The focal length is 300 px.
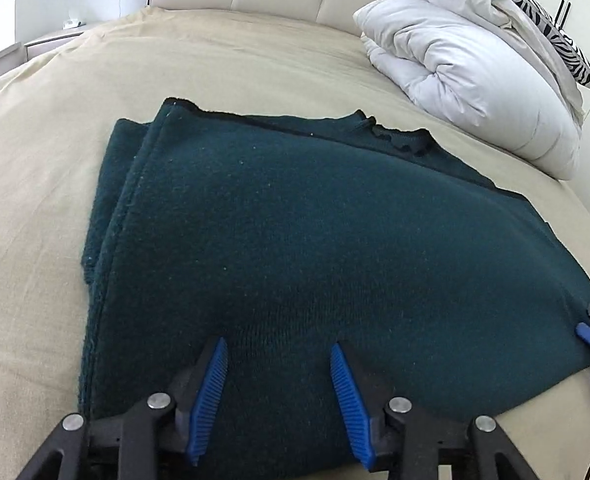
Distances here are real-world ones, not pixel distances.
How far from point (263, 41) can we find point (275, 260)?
27.64 inches

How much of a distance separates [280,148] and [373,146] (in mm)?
123

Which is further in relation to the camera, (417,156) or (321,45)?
(321,45)

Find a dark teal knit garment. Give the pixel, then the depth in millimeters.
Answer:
(286, 242), 144 millimeters

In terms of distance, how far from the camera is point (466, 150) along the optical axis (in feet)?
1.347

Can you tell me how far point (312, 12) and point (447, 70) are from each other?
1182mm

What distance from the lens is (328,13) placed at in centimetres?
125.5

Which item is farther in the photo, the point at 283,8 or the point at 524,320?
the point at 283,8

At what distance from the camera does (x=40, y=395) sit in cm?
7.3

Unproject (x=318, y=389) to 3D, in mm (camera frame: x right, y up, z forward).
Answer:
(10, -56, 105)

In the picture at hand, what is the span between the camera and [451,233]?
0.626 ft

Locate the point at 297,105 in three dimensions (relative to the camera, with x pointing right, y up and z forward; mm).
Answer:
(4, 149, 315)

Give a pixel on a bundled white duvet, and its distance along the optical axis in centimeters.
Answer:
[472,75], 41.8 centimeters

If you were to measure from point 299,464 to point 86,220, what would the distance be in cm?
15.3

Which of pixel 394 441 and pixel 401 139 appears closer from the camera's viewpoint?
pixel 394 441

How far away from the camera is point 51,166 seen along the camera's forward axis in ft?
0.510

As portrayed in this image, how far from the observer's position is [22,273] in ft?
0.335

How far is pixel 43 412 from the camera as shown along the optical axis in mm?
69

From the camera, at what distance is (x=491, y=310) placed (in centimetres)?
16.3
